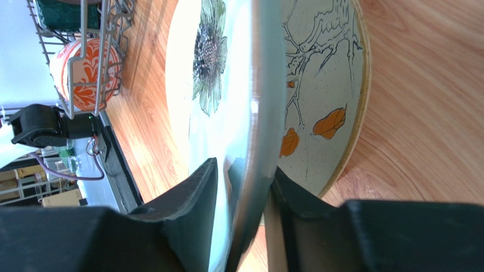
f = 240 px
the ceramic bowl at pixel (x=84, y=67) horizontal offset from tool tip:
21.0 cm to the left
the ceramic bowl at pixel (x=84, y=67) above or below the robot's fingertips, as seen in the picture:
above
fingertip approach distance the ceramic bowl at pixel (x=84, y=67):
19.8 cm
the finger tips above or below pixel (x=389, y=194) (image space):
above
